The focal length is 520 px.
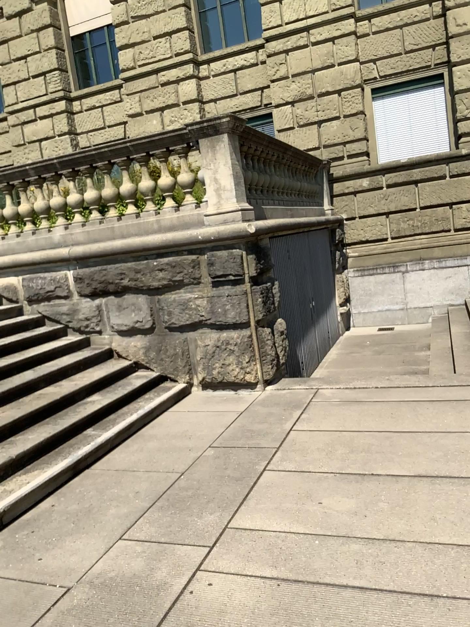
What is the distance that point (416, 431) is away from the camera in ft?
13.1

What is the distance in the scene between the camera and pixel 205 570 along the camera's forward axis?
8.56 ft

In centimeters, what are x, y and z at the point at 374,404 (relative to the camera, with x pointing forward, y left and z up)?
(474, -127, -88)

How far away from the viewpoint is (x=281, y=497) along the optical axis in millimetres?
3244

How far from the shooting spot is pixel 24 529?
3.30 metres

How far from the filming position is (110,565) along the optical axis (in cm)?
277

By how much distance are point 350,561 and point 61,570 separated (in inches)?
59.5

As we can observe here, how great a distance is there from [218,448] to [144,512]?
3.25 ft

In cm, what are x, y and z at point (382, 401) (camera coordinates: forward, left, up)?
(477, -135, -87)

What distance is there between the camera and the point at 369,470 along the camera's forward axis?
11.3 feet

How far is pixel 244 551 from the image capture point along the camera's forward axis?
2721mm

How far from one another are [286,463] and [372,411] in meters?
1.19

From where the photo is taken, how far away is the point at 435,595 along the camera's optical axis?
222 centimetres

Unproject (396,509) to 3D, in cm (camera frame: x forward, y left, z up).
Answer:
(293, -91, -114)

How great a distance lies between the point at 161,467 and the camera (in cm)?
393
